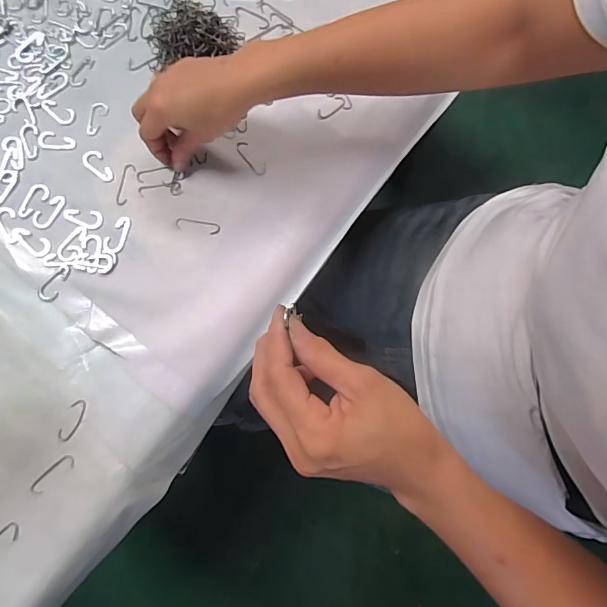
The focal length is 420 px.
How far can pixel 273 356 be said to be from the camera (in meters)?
0.239

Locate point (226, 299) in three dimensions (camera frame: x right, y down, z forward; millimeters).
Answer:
(-71, -5, 390)

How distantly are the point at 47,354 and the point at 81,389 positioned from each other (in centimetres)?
4.6

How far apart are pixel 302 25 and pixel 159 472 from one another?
18.37 inches

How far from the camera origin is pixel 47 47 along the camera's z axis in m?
0.415

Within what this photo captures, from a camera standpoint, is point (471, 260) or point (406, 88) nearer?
point (406, 88)

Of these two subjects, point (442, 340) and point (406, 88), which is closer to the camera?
point (406, 88)

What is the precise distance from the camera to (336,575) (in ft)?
3.751

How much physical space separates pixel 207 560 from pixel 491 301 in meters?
1.100

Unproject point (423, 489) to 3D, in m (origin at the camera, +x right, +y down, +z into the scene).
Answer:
(0.066, 0.101, 0.248)

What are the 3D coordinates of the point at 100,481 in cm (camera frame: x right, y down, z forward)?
(-17.1, 14.6, 36.9)

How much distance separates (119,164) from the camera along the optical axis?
40.5 cm

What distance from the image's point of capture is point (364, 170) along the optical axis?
0.411 metres

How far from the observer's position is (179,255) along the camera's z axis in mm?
395

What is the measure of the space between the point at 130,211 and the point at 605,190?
0.375m

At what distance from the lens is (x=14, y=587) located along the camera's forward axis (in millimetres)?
360

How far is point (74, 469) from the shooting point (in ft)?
1.230

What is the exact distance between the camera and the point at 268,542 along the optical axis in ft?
3.867

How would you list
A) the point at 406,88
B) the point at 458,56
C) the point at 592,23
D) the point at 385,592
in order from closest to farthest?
the point at 592,23 → the point at 458,56 → the point at 406,88 → the point at 385,592

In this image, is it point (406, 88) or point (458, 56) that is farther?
point (406, 88)

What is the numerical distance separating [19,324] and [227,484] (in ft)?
3.183

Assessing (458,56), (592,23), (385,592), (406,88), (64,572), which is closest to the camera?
(592,23)

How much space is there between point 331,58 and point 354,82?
0.091ft
